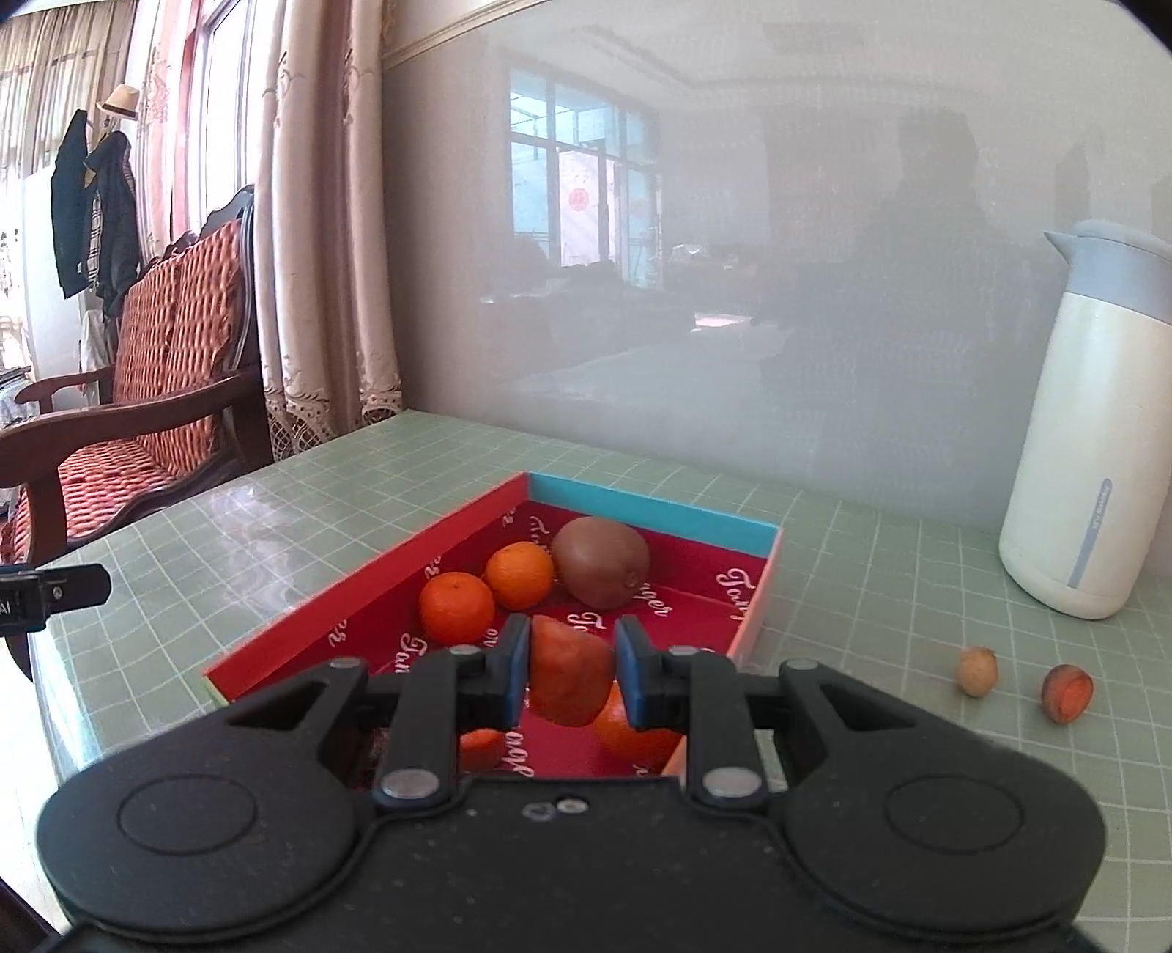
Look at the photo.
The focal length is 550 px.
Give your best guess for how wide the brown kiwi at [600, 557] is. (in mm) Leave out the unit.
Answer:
56
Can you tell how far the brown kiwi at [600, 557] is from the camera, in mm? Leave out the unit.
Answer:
297
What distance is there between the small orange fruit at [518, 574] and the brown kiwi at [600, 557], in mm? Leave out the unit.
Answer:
45
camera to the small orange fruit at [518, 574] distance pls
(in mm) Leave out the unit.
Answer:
295
